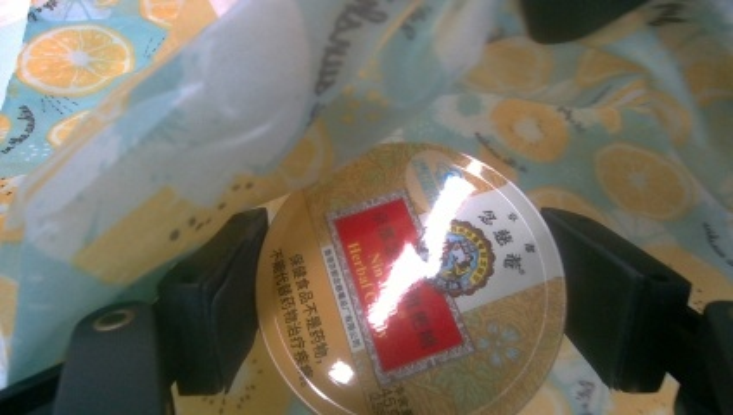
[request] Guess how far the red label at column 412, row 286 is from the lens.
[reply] ~7.4 cm.
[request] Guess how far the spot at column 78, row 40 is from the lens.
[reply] ~19.9 cm.
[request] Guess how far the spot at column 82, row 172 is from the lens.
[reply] ~6.2 cm.
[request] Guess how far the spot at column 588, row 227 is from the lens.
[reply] ~8.0 cm.
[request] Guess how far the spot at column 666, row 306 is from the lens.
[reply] ~6.3 cm.
